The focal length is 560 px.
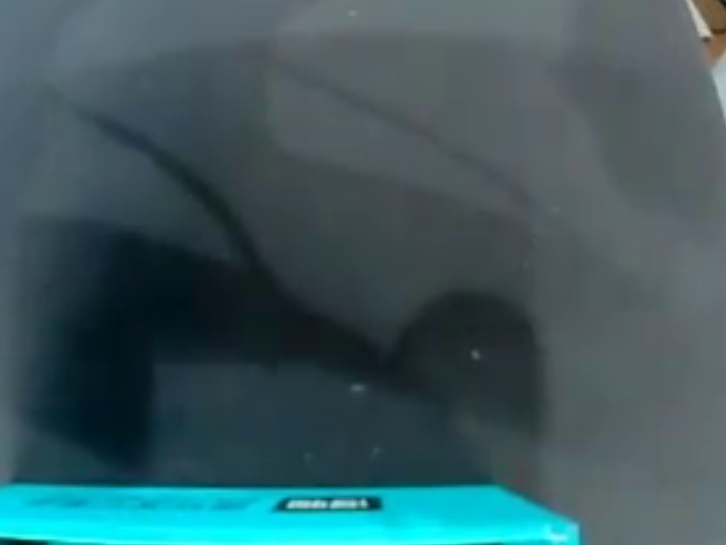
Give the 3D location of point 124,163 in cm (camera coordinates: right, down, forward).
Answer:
(-18.5, -9.4, 40.5)

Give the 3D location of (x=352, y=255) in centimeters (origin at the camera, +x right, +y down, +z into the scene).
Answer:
(-0.7, -1.2, 38.0)

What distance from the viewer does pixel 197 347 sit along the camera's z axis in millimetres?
365

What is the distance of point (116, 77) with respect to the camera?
0.430 m

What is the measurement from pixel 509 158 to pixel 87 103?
347 millimetres

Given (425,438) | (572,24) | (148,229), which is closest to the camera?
(425,438)

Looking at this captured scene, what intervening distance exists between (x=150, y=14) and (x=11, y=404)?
13.92 inches

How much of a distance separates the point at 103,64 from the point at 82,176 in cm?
11.4

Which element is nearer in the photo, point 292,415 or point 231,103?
point 292,415

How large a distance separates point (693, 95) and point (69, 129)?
0.536 metres

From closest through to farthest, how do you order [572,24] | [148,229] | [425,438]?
[425,438] < [148,229] < [572,24]

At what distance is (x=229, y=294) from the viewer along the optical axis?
37.5 centimetres

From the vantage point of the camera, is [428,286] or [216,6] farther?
[216,6]

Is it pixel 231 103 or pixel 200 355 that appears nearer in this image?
pixel 200 355

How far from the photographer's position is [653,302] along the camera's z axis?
14.62 inches

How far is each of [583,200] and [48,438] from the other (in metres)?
0.432

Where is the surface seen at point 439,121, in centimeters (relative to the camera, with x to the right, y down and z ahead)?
(5.5, -11.6, 40.9)

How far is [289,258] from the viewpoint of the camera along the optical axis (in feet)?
1.249

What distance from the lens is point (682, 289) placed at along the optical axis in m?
0.374

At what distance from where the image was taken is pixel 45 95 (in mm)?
430

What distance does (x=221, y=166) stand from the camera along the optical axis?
401 mm

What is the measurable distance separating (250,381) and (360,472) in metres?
0.095

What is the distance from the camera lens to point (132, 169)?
0.404m
